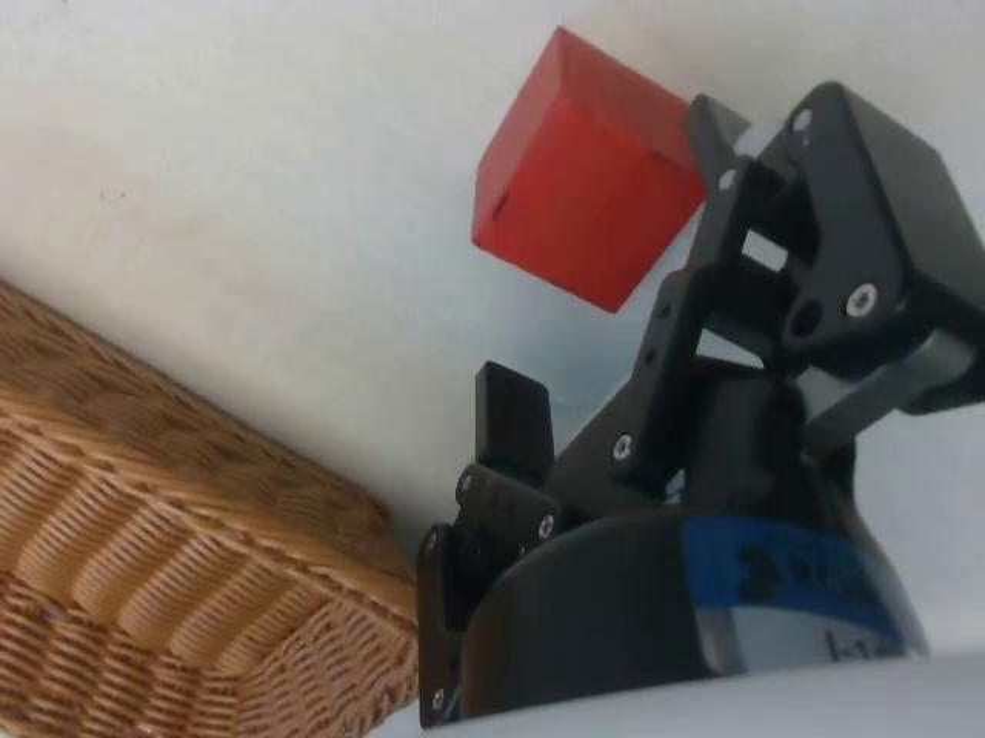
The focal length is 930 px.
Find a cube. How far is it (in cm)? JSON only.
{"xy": [577, 185], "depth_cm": 24.8}
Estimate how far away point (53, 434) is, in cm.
28.6
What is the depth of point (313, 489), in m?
0.365
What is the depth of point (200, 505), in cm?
30.4
